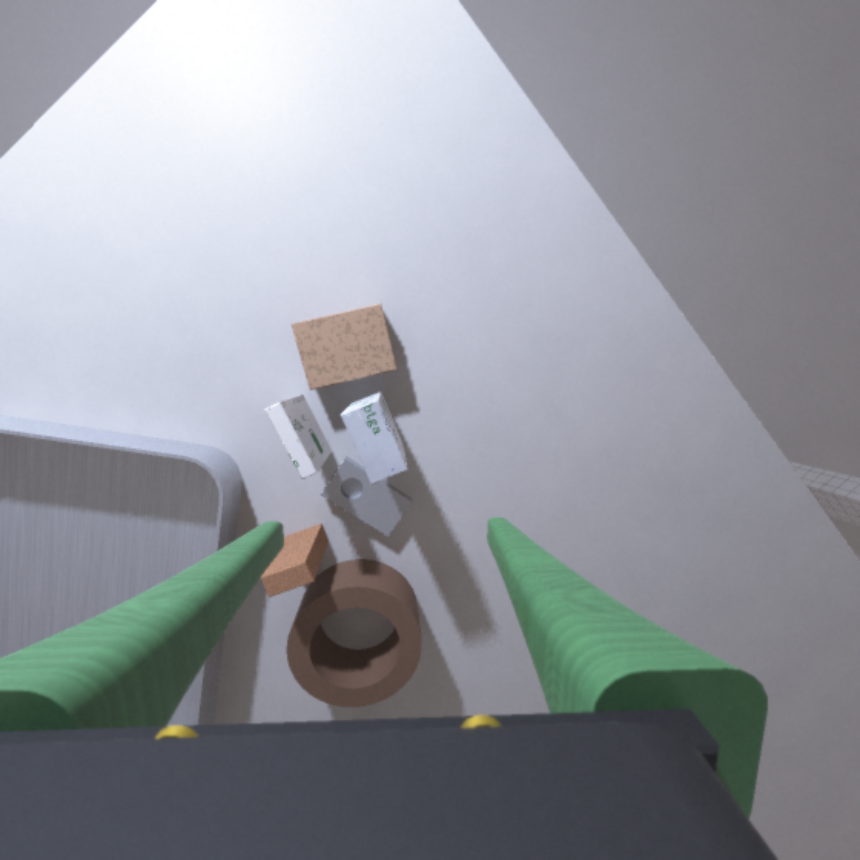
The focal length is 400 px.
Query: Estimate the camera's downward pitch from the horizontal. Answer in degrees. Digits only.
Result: 79
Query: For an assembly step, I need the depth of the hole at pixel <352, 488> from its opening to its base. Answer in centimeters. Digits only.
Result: 0.8
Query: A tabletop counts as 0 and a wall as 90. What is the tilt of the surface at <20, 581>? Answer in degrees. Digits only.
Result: 0
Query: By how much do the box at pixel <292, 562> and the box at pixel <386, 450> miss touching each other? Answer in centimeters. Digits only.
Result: 7.9
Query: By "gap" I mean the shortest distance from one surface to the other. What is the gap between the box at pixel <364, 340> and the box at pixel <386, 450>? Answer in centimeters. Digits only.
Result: 1.6
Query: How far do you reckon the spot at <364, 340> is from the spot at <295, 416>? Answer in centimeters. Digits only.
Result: 8.3
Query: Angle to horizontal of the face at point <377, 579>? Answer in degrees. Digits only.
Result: 90
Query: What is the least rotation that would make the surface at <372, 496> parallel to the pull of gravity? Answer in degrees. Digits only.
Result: 89
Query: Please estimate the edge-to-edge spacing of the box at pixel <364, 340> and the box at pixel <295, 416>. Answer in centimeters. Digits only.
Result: 1.1
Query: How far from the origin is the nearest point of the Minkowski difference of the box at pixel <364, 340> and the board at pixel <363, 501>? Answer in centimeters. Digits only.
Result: 6.5
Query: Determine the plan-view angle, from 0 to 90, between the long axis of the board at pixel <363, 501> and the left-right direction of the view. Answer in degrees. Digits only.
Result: 35
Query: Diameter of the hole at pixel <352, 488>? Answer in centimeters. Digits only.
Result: 2.0
